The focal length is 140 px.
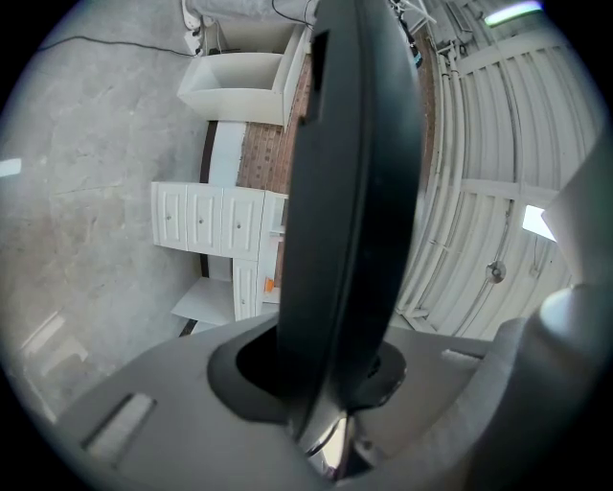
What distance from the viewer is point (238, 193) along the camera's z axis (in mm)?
683

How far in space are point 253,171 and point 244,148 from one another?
239mm

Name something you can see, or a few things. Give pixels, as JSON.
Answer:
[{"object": "keyboard", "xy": [355, 181]}]

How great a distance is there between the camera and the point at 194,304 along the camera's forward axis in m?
1.02

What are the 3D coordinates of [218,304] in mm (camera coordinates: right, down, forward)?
(-784, 556, 1105)

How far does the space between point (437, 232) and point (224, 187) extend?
2140 millimetres

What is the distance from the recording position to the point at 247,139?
1118mm

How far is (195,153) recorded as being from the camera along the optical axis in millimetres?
954

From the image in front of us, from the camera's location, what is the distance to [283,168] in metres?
1.25

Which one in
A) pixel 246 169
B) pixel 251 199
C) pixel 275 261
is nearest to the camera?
pixel 251 199

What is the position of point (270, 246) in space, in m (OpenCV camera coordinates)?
(-0.364, 0.050, 1.402)

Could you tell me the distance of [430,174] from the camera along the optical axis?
1470mm

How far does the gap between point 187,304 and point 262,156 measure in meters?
1.49

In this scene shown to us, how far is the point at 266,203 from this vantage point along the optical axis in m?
0.72

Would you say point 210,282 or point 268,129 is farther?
point 210,282

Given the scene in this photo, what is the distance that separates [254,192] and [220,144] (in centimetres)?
91.4

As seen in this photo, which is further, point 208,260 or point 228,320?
point 208,260

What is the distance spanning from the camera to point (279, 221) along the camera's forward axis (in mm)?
1316
